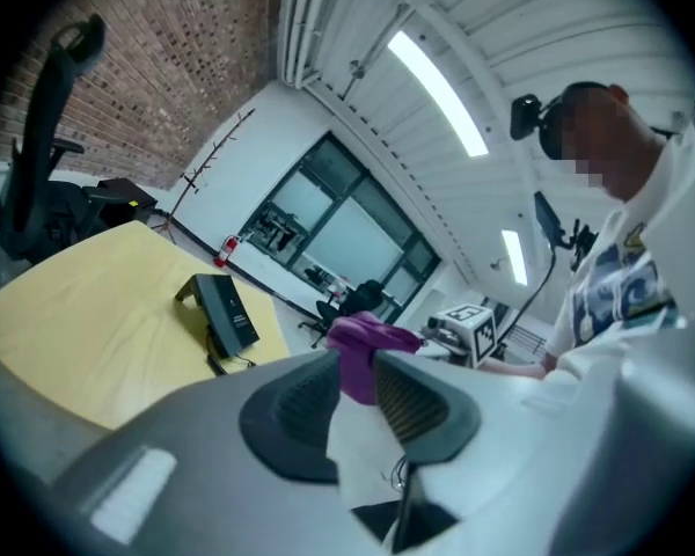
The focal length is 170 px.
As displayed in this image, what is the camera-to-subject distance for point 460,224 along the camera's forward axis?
8.454 ft

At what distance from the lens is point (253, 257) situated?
235.4 centimetres

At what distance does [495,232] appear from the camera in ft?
6.80

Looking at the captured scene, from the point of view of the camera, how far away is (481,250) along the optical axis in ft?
8.91

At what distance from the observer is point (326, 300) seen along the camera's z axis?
2957 mm

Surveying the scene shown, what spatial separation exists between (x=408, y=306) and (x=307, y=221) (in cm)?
271.8

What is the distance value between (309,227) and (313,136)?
53.83 inches

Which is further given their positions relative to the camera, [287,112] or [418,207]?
[418,207]

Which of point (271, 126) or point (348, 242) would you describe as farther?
point (348, 242)

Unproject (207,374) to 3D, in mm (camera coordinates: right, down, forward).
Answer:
(-235, 167, 231)

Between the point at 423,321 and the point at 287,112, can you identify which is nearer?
the point at 287,112

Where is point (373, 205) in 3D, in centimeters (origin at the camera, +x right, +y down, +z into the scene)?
(45.6, -127.2, 288.4)

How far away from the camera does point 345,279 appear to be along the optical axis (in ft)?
9.78

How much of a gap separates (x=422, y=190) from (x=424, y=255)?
147.3 centimetres

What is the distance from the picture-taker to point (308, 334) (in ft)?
7.36

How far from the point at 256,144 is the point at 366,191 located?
1848 millimetres

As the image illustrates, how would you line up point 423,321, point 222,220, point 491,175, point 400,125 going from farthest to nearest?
point 423,321, point 222,220, point 400,125, point 491,175

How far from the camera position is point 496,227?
6.512 ft

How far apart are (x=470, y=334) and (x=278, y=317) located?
223.7 centimetres

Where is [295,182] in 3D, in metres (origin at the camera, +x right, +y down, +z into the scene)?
(-0.793, -1.449, 2.383)

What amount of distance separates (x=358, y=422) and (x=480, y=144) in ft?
8.57

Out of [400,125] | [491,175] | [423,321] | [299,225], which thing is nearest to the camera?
[491,175]

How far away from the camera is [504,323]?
3.42m
